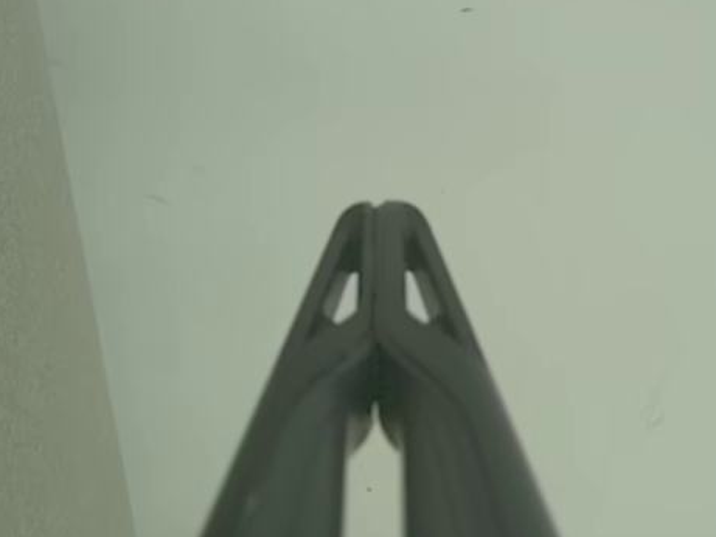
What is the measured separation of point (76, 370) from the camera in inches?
15.27

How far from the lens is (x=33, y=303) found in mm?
329

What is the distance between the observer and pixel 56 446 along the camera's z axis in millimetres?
374

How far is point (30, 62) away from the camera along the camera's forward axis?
0.981 feet

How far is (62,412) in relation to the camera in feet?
1.24
